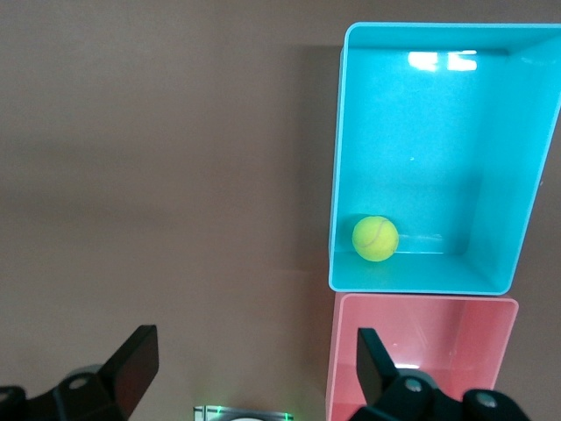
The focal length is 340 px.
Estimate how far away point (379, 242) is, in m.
0.474
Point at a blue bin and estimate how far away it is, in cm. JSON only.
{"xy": [449, 105], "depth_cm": 46.5}
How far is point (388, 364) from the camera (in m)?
0.117
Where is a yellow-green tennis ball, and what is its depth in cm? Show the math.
Location: (374, 232)
Endpoints: (352, 238), (398, 238)
Span in pixels = 398 − 352 = 46 px
True span ≈ 6.4 cm
Distance = focal length × true span / span in pixels = 340 × 6.4 / 46 = 47.3 cm
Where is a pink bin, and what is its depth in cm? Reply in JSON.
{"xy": [452, 338], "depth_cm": 59.1}
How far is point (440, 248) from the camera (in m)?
0.537
